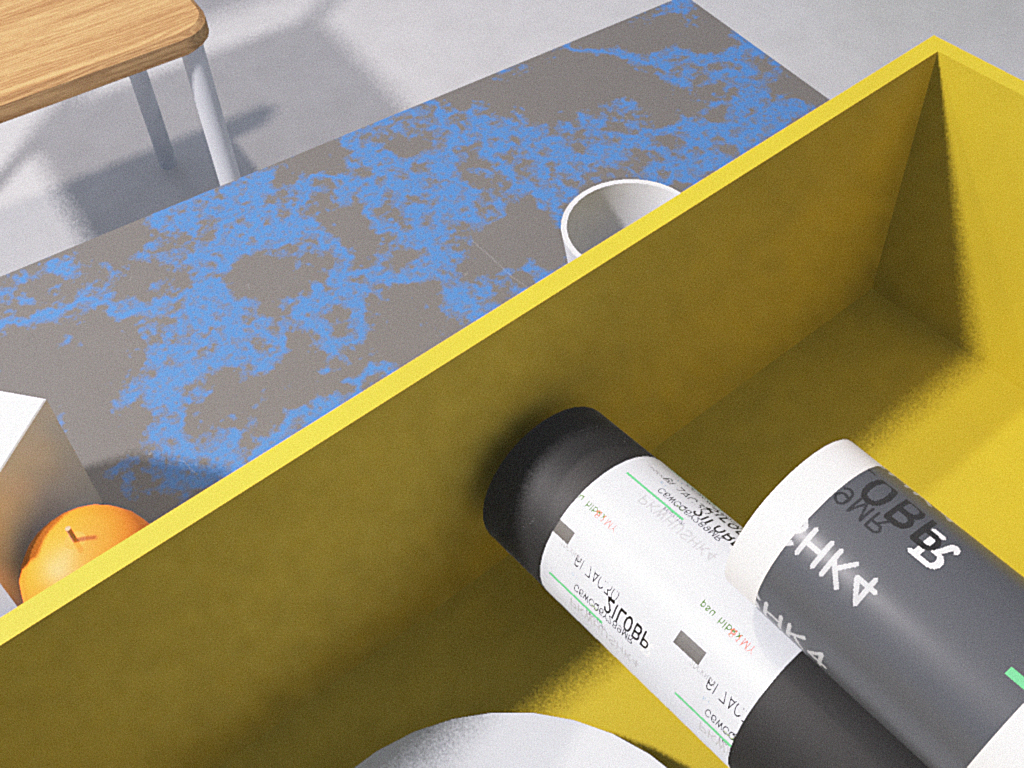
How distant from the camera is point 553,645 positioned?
0.562 meters

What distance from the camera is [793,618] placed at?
0.393m

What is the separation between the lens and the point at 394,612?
1.813ft

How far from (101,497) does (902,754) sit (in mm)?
430

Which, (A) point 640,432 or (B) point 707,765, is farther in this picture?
(A) point 640,432

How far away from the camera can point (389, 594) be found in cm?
53.9

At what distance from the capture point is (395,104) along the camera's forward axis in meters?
1.974

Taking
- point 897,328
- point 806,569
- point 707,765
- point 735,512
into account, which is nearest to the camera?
point 806,569

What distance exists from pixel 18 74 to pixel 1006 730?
1.241 meters

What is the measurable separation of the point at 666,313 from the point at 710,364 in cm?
7.6

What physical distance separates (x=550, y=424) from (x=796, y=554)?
152 mm

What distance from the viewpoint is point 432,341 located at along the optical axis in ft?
2.286

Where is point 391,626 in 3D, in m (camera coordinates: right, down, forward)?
(-0.058, 0.116, 0.559)

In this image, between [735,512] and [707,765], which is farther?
[735,512]

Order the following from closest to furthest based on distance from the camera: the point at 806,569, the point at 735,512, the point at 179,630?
the point at 806,569
the point at 179,630
the point at 735,512

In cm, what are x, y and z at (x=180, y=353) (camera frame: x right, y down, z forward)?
(-19.8, -1.8, 69.9)

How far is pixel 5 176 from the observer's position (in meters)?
1.893

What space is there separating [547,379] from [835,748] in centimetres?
19.6

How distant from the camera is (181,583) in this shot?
43.2 centimetres

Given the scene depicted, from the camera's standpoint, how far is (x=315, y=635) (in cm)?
51.7

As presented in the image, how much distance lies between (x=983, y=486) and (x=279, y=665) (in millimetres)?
369

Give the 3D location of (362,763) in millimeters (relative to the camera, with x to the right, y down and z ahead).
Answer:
(-65, 165, 506)
